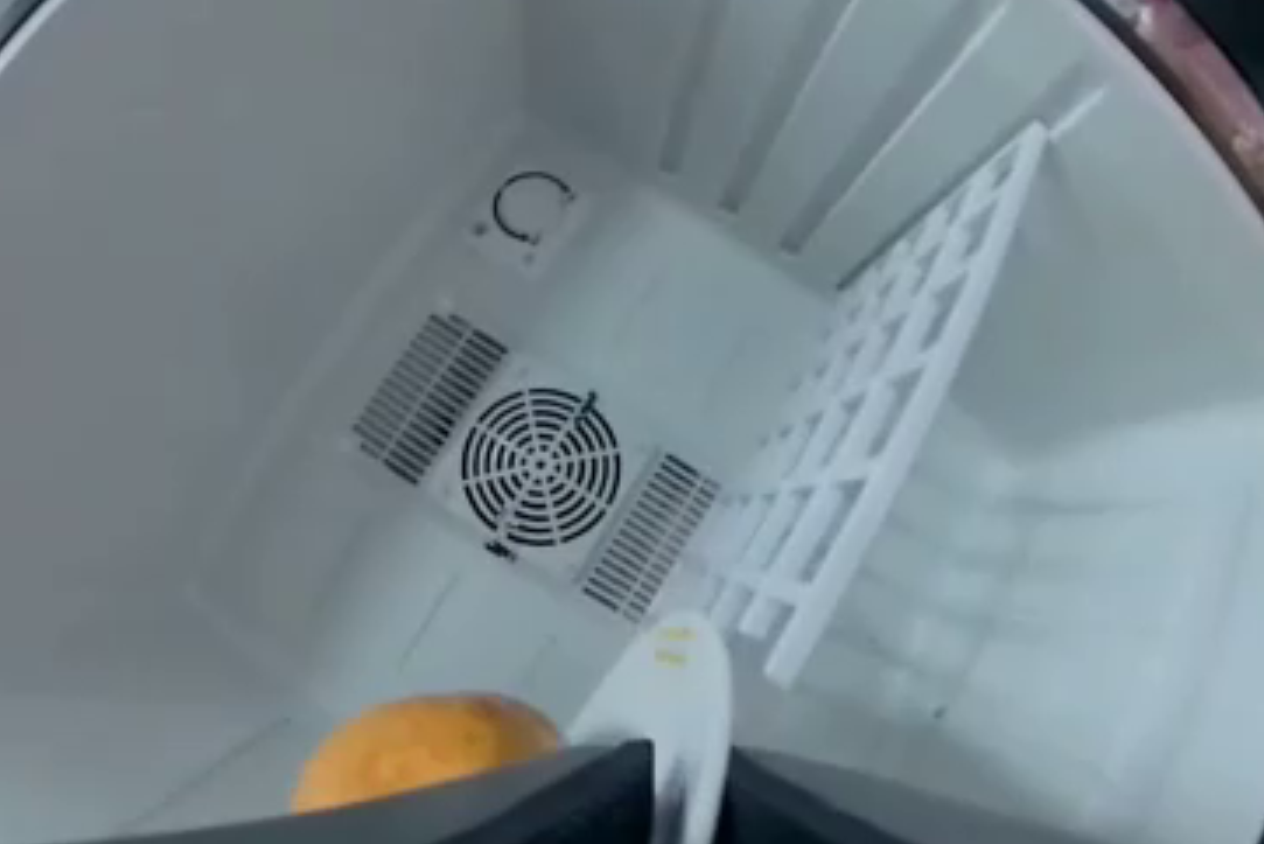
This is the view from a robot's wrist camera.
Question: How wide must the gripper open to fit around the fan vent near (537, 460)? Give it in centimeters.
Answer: 8.2 cm

